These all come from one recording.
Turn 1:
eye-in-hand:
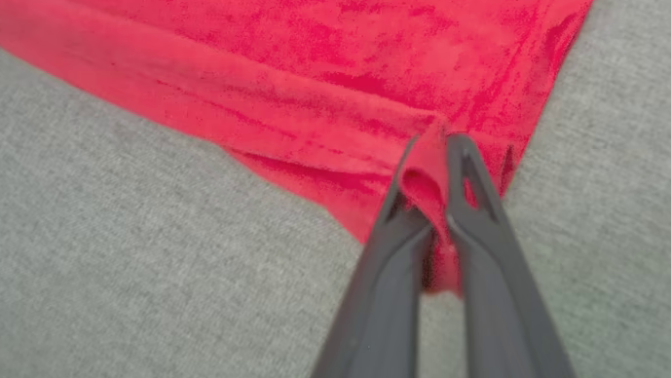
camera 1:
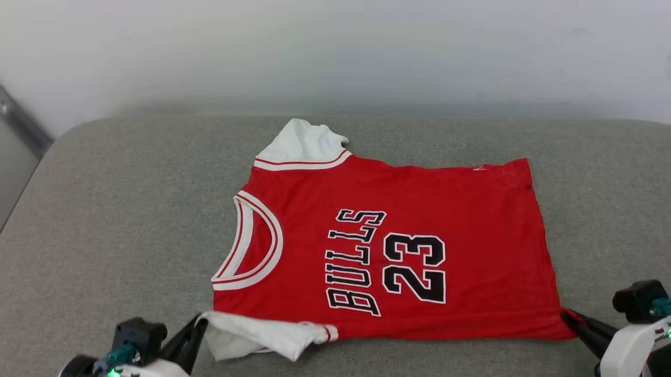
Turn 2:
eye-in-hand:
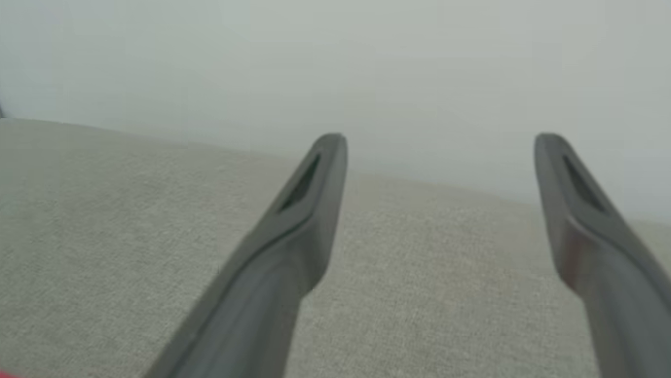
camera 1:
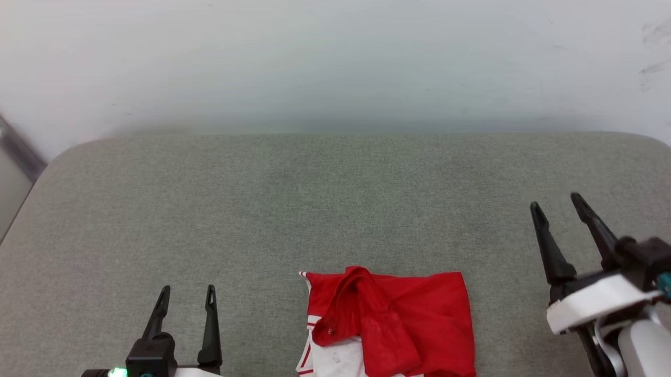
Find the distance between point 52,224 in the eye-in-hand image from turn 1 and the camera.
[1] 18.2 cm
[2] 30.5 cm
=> 1
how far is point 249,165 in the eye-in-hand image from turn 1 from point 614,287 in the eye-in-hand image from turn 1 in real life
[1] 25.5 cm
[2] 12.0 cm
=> 2
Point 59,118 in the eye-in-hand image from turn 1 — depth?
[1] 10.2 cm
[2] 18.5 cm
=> 2
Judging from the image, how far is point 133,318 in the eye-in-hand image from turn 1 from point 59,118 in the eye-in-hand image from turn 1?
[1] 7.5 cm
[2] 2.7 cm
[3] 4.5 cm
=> 1
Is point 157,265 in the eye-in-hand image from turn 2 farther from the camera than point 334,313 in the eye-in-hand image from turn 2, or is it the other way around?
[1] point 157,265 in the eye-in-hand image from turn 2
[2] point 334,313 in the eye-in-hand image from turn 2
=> 1
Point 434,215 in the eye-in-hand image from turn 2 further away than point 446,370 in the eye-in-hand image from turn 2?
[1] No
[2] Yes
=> 2
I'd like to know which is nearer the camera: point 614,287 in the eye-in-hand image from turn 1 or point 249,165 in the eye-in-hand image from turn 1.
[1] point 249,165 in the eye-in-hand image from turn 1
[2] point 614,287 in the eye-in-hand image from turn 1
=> 2
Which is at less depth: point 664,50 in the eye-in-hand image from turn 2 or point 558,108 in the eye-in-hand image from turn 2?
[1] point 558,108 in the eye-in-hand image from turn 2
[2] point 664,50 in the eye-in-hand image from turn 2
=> 2
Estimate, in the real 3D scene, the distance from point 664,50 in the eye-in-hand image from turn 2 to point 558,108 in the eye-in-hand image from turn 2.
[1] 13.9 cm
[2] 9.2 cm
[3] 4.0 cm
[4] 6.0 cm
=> 1
